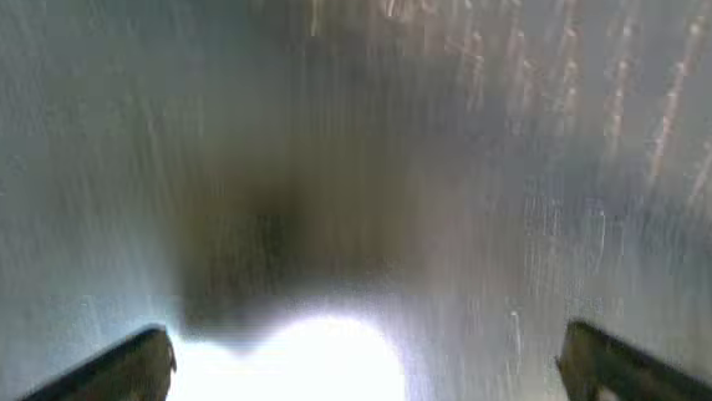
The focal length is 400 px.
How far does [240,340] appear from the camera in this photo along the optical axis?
0.167 m

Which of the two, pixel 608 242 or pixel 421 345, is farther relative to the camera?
pixel 608 242

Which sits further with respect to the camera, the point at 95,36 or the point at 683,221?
the point at 683,221

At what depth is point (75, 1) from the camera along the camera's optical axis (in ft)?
0.547

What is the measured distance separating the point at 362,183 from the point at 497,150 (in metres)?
0.069

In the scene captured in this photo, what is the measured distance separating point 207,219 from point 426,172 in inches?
3.95

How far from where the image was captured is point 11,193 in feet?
0.510

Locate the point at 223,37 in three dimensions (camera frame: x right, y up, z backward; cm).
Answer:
(-5.8, 7.2, -17.7)

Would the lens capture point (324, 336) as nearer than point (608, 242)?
Yes

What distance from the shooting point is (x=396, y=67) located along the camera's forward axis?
7.18 inches

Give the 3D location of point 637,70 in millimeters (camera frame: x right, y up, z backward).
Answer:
(123, 57, -174)

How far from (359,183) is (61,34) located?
0.138 m

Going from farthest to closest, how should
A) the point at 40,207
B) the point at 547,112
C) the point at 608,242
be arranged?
the point at 608,242 → the point at 547,112 → the point at 40,207

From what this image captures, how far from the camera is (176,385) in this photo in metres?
0.159

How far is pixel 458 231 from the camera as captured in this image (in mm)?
192

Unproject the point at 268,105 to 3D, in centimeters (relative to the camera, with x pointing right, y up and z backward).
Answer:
(-3.9, 4.2, -17.9)

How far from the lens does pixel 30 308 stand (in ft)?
0.503

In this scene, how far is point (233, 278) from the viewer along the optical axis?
0.168 meters

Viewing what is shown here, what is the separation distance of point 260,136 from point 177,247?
0.058m

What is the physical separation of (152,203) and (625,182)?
0.223 metres

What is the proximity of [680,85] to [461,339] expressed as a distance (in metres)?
0.149

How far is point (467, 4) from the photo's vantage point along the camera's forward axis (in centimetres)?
16.0

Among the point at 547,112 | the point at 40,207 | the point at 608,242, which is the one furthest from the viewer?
the point at 608,242
